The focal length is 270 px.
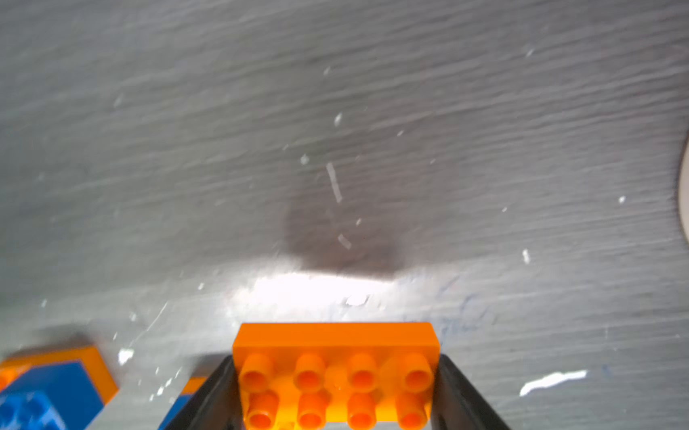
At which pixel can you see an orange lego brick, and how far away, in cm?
[334, 378], 8.2 cm

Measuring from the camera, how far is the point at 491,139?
10.7 centimetres

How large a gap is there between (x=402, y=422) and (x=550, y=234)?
0.093m

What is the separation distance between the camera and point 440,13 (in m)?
0.096

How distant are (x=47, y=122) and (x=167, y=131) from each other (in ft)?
0.184

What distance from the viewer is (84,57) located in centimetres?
11.1

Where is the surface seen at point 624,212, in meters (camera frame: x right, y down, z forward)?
(0.115, -0.001, 0.111)

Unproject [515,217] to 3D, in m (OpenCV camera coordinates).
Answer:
(0.073, 0.001, 0.115)

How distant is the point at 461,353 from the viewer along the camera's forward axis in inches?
5.40

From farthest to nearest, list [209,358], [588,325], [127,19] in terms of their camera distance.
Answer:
[209,358] → [588,325] → [127,19]

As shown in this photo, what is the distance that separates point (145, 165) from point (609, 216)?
20.0 centimetres

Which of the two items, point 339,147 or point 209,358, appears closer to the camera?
point 339,147

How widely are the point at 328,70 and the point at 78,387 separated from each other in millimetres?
191

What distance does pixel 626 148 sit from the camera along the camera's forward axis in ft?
0.343

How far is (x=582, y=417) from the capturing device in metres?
0.143

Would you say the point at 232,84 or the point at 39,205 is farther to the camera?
the point at 39,205

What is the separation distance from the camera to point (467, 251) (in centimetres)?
12.1

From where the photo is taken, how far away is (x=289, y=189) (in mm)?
120
